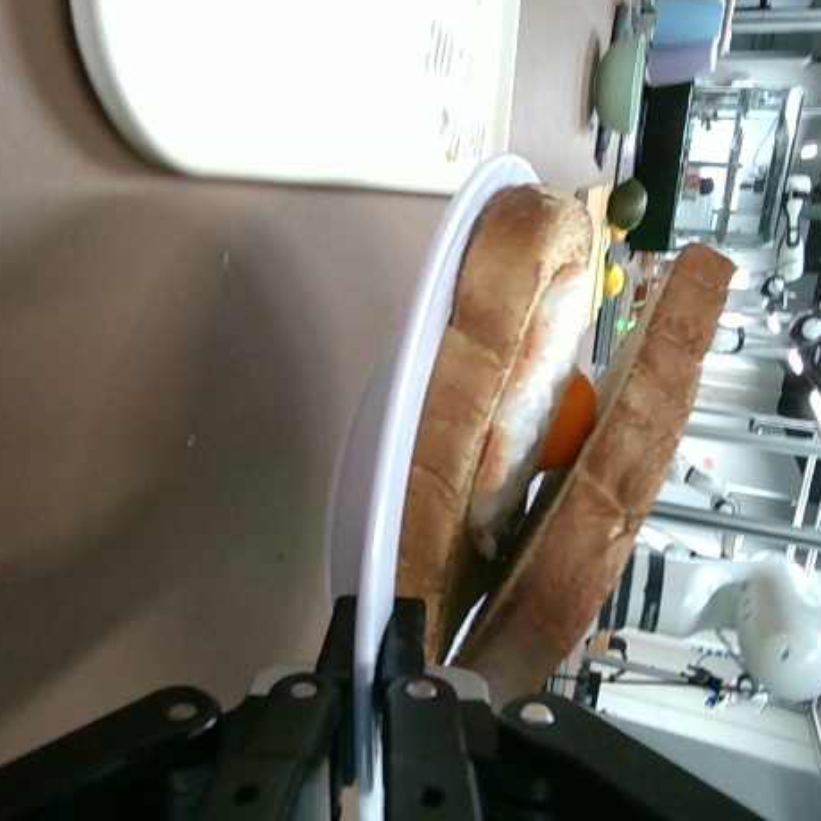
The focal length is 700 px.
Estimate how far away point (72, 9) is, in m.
0.146
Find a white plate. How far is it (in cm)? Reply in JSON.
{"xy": [390, 408], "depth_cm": 14.2}
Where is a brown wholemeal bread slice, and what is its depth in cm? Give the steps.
Pixel: (566, 569)
Edge pixels: (576, 463), (652, 503)
Span in pixels = √((652 - 576)² + (503 - 463)²) = 86 px
Actual span ≈ 2.1 cm
Distance = focal length × actual span / span in pixels = 700 × 2.1 / 86 = 17.1 cm
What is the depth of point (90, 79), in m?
0.156
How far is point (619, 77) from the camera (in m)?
0.946
